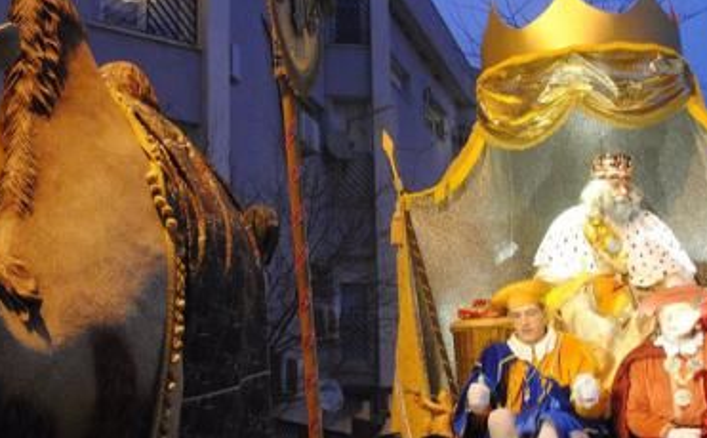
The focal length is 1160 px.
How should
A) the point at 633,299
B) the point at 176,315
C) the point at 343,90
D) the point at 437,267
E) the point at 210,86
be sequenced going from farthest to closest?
the point at 343,90 > the point at 210,86 > the point at 437,267 > the point at 633,299 > the point at 176,315

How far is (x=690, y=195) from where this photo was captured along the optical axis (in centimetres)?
874

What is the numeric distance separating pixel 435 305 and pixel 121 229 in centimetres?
647

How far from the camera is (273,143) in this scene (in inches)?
790

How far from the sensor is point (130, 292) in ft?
7.90

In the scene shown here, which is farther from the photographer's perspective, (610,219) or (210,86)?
(210,86)

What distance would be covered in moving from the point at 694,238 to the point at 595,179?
116 cm

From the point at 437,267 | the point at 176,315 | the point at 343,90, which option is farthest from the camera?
the point at 343,90

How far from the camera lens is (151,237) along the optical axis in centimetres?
251

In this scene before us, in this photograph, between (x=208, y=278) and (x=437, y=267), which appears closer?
(x=208, y=278)

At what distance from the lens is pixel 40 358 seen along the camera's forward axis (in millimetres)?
2224

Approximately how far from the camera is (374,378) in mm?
22389

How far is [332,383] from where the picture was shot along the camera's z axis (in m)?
20.3

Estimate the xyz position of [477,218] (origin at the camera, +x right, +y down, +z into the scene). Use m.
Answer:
(0.95, -0.01, 8.97)

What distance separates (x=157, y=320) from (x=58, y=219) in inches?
11.8

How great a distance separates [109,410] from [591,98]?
677cm

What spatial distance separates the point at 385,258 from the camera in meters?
22.5

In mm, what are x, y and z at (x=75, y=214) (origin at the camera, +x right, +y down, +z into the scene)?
(-592, -10, 2446)

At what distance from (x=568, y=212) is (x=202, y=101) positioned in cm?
960

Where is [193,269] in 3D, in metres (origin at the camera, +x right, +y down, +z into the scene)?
(-0.36, 0.11, 2.61)

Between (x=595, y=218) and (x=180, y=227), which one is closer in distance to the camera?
(x=180, y=227)

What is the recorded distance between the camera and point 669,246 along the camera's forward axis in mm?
7883

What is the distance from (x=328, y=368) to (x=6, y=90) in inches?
754
